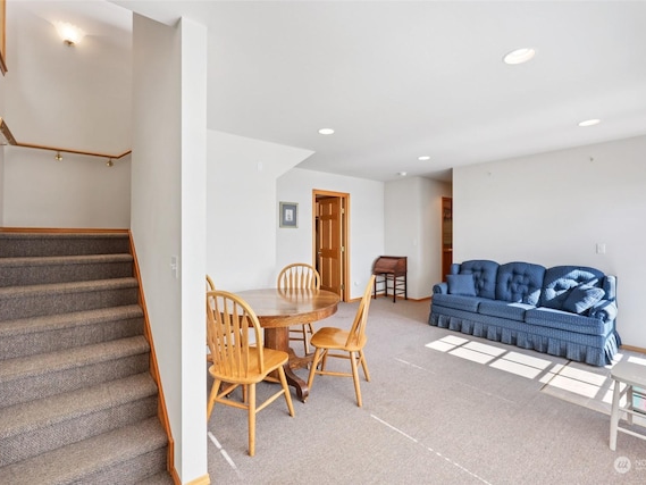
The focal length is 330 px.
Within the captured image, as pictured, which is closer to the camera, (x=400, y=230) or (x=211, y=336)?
(x=211, y=336)

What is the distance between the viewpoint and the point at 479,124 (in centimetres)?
326

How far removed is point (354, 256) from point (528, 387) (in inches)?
152

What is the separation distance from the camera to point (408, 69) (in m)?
2.21

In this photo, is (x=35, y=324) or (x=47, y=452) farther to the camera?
(x=35, y=324)

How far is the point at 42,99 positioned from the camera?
3.39 meters

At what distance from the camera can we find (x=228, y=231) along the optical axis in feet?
12.1

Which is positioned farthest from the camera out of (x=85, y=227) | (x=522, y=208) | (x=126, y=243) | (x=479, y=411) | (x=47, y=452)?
(x=522, y=208)

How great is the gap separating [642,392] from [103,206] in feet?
17.4

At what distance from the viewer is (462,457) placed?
1.89 meters

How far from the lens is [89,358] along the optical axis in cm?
192

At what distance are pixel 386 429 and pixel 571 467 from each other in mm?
1039

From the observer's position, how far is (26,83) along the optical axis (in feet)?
10.8

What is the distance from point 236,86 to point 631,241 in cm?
448

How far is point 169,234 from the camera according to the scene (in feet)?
5.89

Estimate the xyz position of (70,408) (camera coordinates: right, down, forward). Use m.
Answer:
(-1.27, 0.84, 1.72)

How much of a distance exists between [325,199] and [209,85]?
3999 millimetres

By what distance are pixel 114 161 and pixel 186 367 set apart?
307 centimetres

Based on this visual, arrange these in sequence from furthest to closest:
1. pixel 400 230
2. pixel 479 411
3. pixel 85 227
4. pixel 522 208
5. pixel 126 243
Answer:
1. pixel 400 230
2. pixel 522 208
3. pixel 85 227
4. pixel 126 243
5. pixel 479 411

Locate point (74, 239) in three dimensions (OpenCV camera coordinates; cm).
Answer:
(-198, -3, 272)

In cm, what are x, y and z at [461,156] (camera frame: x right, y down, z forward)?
(196, -122, 460)

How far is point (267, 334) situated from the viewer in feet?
9.09

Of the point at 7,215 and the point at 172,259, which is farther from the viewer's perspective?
the point at 7,215
